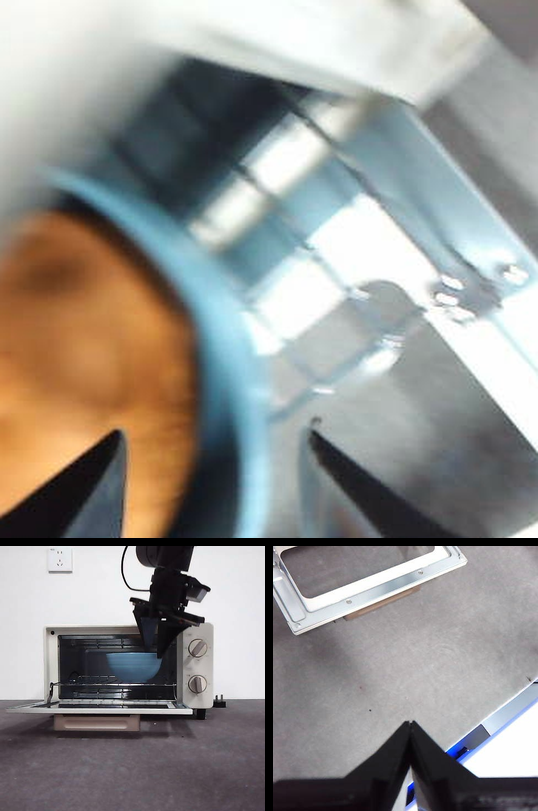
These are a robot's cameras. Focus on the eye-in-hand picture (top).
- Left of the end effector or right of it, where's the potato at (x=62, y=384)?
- Left
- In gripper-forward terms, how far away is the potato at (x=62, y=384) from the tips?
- Around 14 mm
